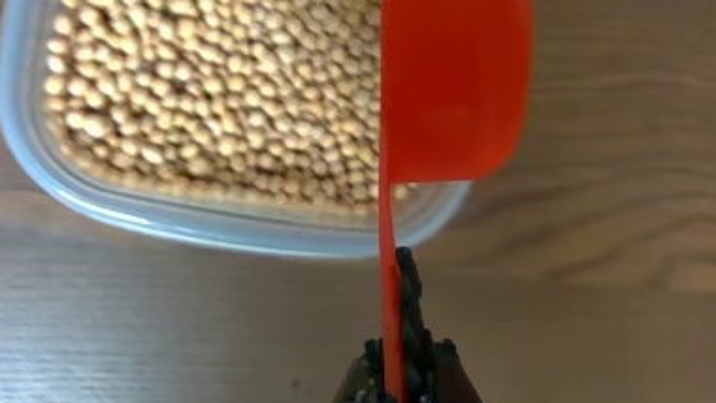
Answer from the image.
1. What's the camera's distance to the spot at (658, 98)? No need to be exact.
338 millimeters
2. What's the camera's distance to the spot at (161, 388)? No need to be exact.
276 millimeters
3. What's the camera's distance to the spot at (83, 164)? No need to be exact.
201 millimeters
4. What's the camera's distance to the spot at (36, 153)? No need to be exact.
189 millimeters
5. What's the camera's distance to the spot at (259, 257)? No need to be exact.
283 millimeters
6. What's the camera's distance to the spot at (44, 121)? No need to be exact.
193 millimeters
7. Estimate the camera's range to the spot at (524, 307). No need to be exact.
325 millimeters
8. Taking depth into account, what's the distance between the spot at (44, 121) and the spot at (161, 388)? No need to be exact.
136 millimeters
